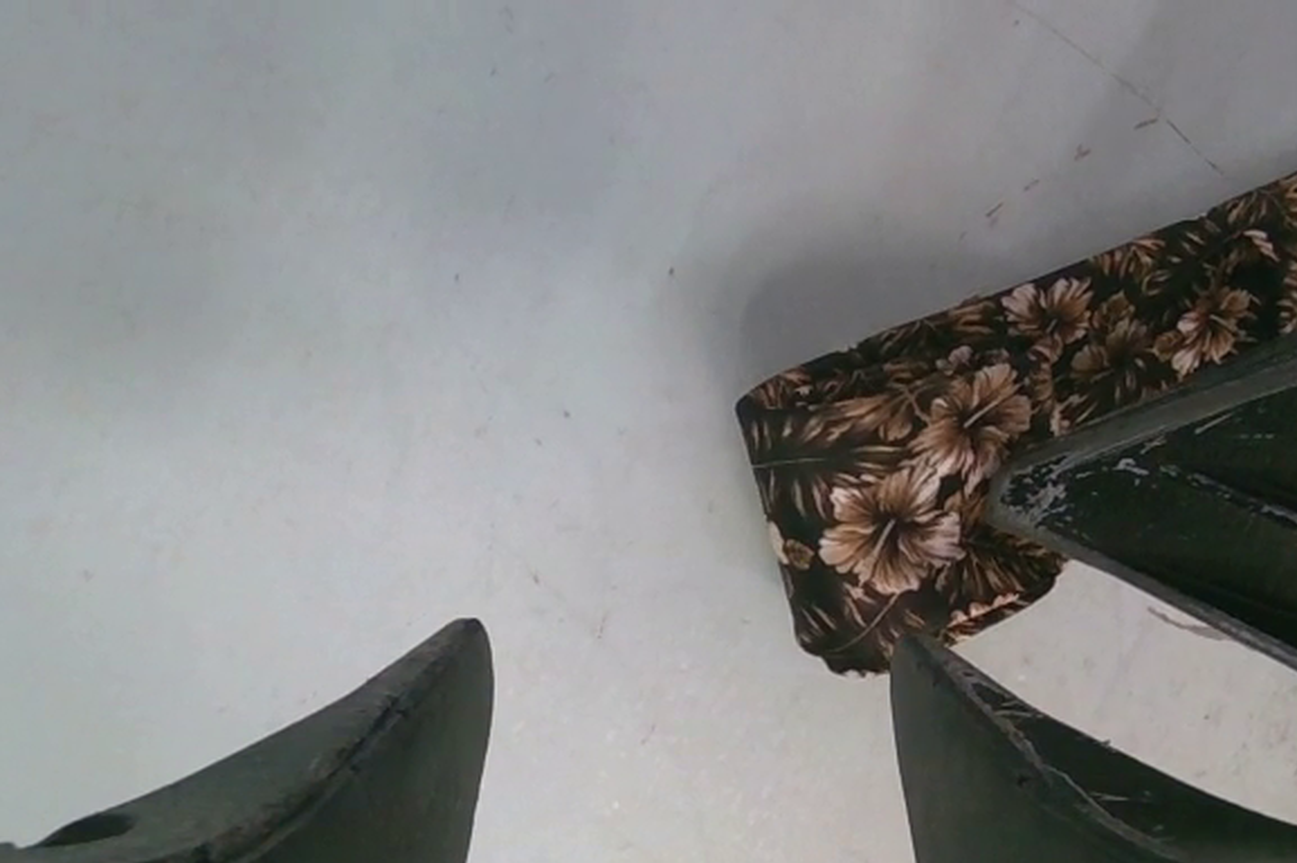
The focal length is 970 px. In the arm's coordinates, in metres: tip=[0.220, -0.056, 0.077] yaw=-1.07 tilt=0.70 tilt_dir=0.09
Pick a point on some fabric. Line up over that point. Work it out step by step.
Fabric: at (886, 428)
Where the gripper would land: (585, 546)
Gap right in the image ≈ 0.053 m
Gap up in the image ≈ 0.029 m
Image right, in the arm's axes = (cos(yaw), sin(yaw)) = (cos(-1.07), sin(-1.07)) = (0.480, -0.877)
Image up, in the arm's axes = (-sin(yaw), cos(yaw)) = (0.877, 0.480)
Move = gap right × image right + gap up × image up = 0.053 × (0.480, -0.877) + 0.029 × (0.877, 0.480) = (0.051, -0.033) m
Goal = tip + move = (0.220, -0.056) + (0.051, -0.033) = (0.271, -0.089) m
Length of the move = √(0.051² + (-0.033)²) = 0.061 m
Lined up to begin with (within 0.02 m)? 0.061 ≥ 0.02, so no
